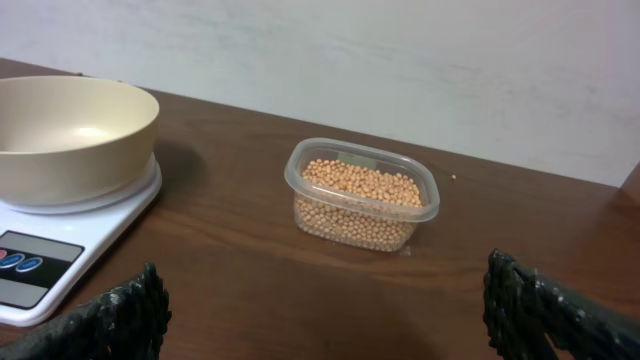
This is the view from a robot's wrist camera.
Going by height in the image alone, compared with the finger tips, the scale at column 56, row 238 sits higher.
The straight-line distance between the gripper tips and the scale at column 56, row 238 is 10.8 in.
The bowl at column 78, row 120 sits 14.0 in from the camera.
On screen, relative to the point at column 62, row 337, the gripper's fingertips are higher.
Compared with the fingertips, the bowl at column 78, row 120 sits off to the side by 10.4 in to the left.
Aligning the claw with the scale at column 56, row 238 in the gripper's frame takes 8.5 in to the left and 3.3 in down.
